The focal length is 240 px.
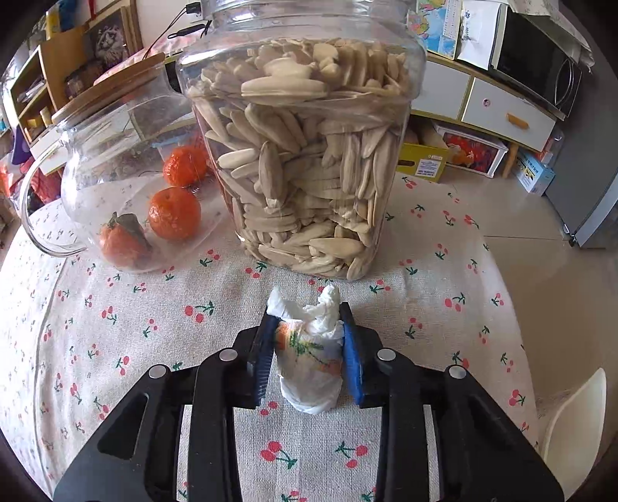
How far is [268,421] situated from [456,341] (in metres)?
0.11

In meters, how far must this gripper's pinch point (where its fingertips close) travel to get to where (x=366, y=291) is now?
0.04

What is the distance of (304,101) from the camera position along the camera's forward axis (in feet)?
0.20

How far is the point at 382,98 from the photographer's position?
2.39 inches

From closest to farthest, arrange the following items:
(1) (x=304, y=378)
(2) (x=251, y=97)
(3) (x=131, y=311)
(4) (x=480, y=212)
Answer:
(2) (x=251, y=97), (1) (x=304, y=378), (3) (x=131, y=311), (4) (x=480, y=212)

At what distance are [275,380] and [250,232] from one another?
0.08 metres

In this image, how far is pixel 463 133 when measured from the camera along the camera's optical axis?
622mm

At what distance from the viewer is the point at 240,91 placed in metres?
0.06

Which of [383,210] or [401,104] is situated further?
[383,210]

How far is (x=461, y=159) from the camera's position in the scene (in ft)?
2.32

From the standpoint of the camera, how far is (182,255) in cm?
14.6

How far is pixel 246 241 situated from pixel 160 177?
134 mm

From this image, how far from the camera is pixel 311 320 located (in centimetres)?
10.0

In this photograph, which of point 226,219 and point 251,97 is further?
point 226,219

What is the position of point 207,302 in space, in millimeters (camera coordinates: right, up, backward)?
(-60, -30, -128)

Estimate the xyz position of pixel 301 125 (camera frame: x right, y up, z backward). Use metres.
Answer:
(-0.003, 0.042, -0.071)

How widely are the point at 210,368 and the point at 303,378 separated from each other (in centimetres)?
4.1

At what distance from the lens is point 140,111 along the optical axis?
8.8 cm

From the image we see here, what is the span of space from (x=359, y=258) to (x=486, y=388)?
11.8 centimetres

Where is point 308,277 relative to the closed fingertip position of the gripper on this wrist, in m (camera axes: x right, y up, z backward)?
(-0.002, 0.022, -0.011)

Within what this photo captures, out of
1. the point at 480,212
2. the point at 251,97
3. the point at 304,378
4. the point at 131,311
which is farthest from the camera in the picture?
the point at 480,212

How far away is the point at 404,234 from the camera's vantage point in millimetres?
156

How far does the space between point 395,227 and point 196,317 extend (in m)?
0.14

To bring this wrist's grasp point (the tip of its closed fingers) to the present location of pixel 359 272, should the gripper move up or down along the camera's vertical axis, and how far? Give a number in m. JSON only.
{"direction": "up", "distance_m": 0.025}

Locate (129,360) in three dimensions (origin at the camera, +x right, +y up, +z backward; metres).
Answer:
(-0.112, -0.067, -0.105)

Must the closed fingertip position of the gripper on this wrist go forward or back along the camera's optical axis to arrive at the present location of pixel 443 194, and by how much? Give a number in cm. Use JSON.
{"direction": "forward", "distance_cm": 5.9}
